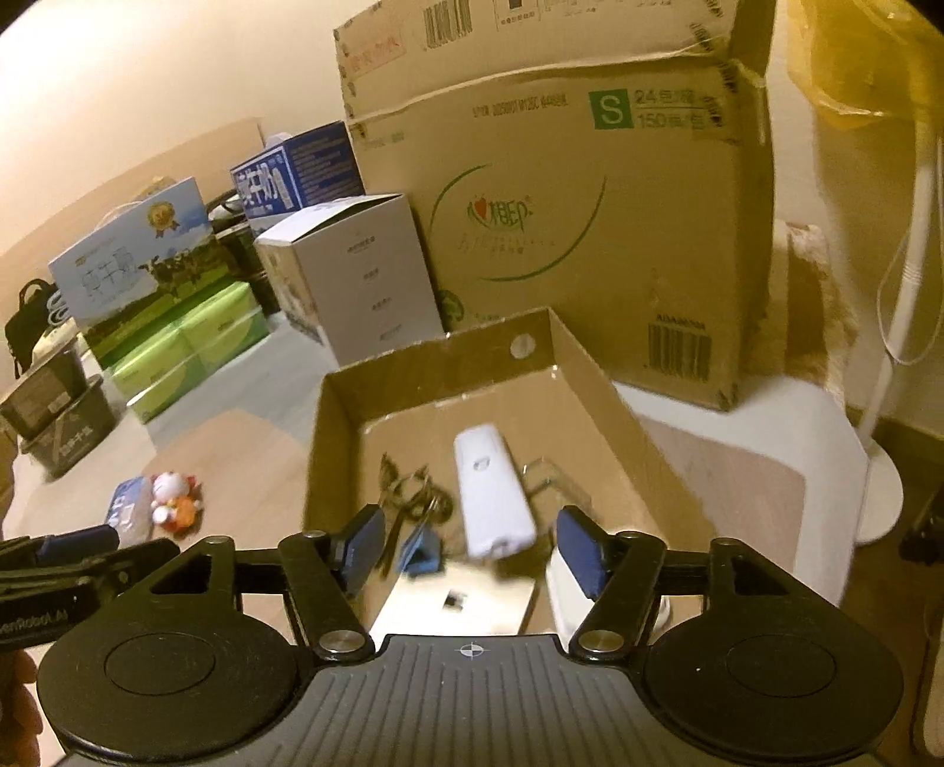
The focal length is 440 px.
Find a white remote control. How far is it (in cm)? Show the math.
Pixel: (493, 493)
Endpoints: (459, 496), (523, 487)
Size in pixels = √((523 - 459)² + (496 - 487)²) = 65 px
Actual size ≈ 4.1 cm
Distance = focal length × actual size / size in pixels = 440 × 4.1 / 65 = 27.8 cm
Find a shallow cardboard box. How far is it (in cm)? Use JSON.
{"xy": [596, 378], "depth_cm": 30.8}
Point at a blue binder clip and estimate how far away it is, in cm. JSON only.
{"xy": [422, 555], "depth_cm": 26.6}
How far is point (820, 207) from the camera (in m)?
0.569
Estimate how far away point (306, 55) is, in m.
1.094
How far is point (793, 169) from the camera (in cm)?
56.6
